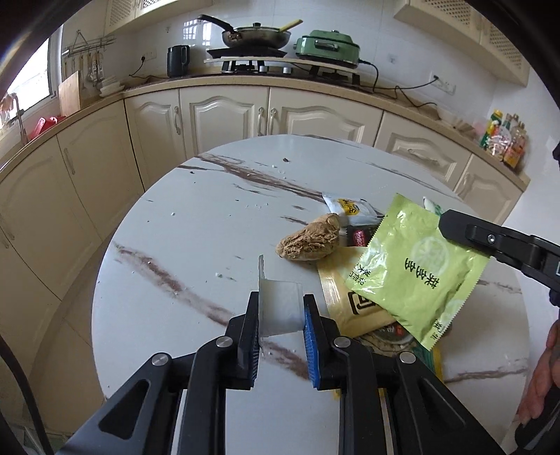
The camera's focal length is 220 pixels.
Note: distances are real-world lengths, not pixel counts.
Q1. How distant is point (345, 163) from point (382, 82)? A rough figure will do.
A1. 104 cm

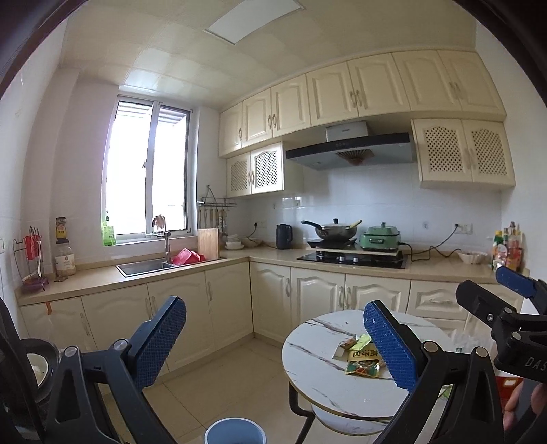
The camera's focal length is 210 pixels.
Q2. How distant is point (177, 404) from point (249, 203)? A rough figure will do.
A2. 213 cm

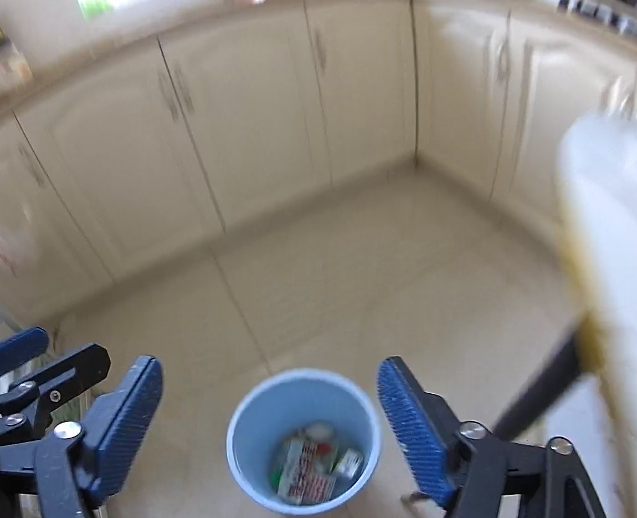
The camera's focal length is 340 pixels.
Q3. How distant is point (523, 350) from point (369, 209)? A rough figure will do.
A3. 72 cm

